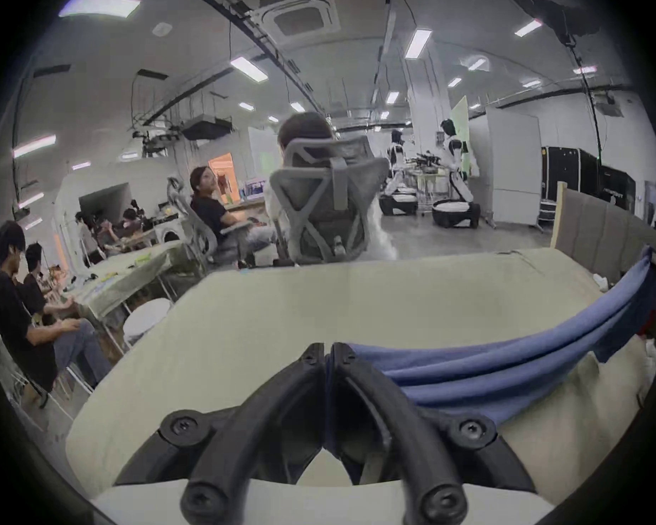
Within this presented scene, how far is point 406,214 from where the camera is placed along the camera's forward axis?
11.009 ft

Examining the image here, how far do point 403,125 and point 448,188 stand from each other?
184.24 inches

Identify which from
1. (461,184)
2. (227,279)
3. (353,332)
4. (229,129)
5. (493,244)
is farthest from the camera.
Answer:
(229,129)

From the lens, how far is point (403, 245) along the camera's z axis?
7.346ft

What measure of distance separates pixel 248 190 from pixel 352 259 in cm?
142.1

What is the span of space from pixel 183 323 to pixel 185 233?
1.820m

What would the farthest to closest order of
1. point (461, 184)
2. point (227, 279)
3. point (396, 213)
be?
point (396, 213), point (461, 184), point (227, 279)

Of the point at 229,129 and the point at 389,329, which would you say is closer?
the point at 389,329

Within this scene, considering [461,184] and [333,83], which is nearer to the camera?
[461,184]

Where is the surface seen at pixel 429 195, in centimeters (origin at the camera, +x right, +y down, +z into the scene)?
(187.9, -122.8, 331.3)

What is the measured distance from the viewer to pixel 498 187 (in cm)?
210.5

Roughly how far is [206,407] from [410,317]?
1.872 ft

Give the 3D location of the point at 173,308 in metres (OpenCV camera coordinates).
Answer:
(-0.689, 0.207, 0.716)

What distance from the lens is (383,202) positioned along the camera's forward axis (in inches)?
133.51

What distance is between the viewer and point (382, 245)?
231.5 cm

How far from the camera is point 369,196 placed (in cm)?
92.5

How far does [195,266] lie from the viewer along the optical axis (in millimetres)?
1818

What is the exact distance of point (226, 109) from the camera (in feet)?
16.823

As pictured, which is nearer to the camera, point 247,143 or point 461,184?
point 461,184

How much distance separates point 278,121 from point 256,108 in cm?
91.2

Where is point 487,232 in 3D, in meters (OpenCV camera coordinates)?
(2.189, -0.402, 2.201)

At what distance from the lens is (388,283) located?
2.293 feet

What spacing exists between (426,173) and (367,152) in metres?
2.986
